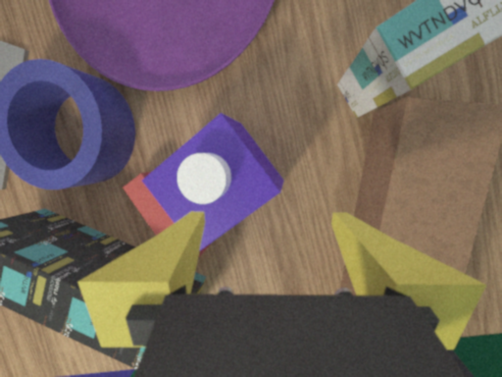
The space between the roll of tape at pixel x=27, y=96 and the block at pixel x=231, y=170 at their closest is 0.056 m.
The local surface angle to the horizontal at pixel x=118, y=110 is 90 deg.
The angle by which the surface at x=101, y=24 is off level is 0 deg.
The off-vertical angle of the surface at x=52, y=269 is 1 deg.
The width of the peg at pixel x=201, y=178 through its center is 0.033 m.
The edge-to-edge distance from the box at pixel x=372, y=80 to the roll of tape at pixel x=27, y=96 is 0.197 m.
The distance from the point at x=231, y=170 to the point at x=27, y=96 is 0.210 m.
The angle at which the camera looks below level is 78 deg.
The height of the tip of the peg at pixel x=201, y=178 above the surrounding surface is 0.015 m.
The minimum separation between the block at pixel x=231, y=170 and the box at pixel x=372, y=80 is 0.084 m.
